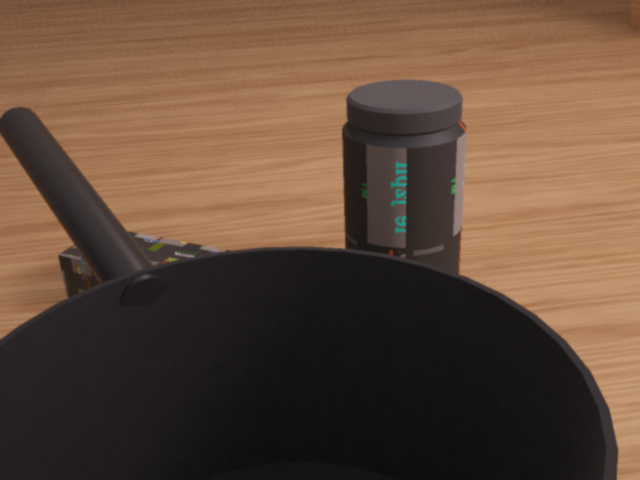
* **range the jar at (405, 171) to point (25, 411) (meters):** 0.229
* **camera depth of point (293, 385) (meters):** 0.345
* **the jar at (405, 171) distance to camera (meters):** 0.416
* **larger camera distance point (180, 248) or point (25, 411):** point (180, 248)
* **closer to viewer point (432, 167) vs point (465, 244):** point (432, 167)
